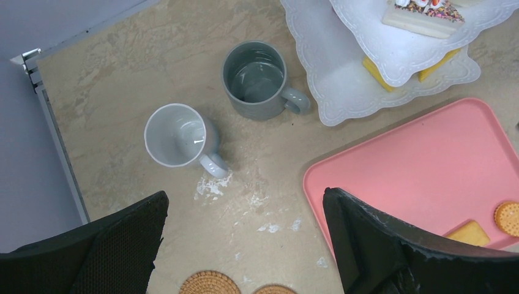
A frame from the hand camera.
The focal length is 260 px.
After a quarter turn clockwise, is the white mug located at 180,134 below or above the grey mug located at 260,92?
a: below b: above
b
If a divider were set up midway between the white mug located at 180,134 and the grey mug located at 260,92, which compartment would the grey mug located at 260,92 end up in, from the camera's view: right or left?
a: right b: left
a
